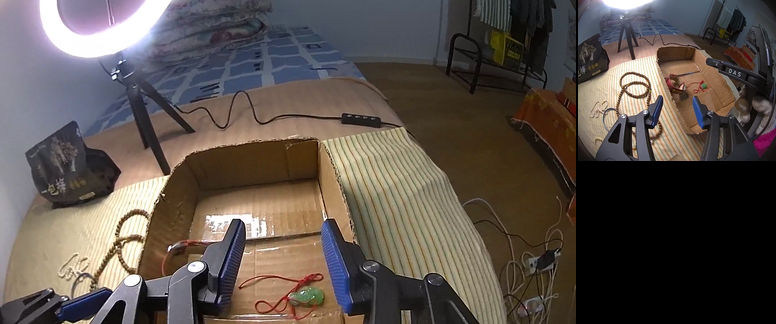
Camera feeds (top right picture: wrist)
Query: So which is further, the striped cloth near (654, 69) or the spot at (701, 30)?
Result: Looks like the spot at (701, 30).
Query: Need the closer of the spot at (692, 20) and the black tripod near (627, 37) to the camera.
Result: The black tripod near (627, 37) is in front.
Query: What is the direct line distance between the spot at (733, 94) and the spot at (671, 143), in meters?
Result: Approximately 0.323m.
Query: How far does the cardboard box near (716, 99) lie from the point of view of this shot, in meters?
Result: 0.227m from the camera.
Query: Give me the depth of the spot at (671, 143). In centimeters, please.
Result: 12.6cm or so.
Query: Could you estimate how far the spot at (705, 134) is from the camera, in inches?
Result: Its depth is about 6.0in.
